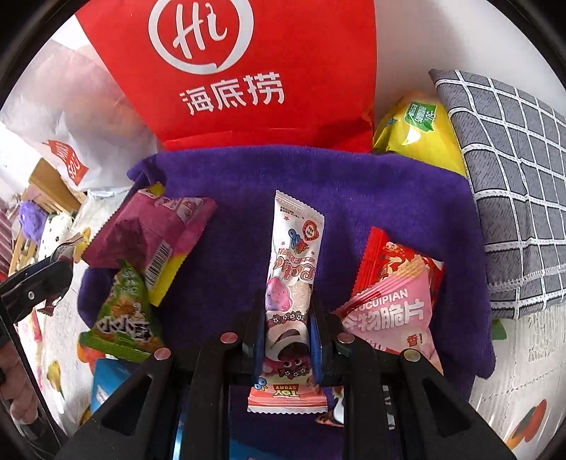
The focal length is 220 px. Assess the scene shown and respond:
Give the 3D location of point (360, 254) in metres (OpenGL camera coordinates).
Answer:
(0.052, -0.010, -0.150)

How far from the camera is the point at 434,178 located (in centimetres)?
13.5

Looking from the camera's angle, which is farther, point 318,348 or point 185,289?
point 185,289

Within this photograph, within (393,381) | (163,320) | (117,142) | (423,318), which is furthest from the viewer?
(117,142)

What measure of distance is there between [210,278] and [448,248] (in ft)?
0.598

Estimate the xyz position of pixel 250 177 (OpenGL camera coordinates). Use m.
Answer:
(-0.035, 0.059, -0.195)

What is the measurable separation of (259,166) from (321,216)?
0.089 metres

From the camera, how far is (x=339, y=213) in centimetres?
16.7

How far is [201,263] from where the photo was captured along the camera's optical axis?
172 millimetres

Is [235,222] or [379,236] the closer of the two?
[379,236]

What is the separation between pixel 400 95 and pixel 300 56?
0.157 m

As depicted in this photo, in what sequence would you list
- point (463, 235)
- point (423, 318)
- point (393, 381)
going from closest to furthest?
point (393, 381) < point (423, 318) < point (463, 235)

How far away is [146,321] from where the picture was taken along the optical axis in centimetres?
12.6

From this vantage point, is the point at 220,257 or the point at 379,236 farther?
the point at 220,257

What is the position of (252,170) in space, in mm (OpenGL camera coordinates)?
(-33, 64, -190)

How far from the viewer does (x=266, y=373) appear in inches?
3.47

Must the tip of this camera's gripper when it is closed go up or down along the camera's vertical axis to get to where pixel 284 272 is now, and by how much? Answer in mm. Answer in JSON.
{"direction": "up", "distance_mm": 20}

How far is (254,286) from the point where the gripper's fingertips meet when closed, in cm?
3.7

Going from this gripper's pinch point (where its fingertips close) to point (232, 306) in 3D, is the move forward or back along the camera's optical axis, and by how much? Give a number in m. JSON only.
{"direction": "forward", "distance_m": 0.023}

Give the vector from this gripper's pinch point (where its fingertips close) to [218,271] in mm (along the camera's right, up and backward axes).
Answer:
(-57, 12, -38)

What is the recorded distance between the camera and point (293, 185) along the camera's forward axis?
184 millimetres

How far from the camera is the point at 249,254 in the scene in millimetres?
168

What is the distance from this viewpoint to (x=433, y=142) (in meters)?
0.139

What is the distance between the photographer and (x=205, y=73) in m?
0.118

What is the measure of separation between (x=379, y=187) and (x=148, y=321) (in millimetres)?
205

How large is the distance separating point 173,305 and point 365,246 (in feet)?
0.512

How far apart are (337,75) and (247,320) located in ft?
0.499
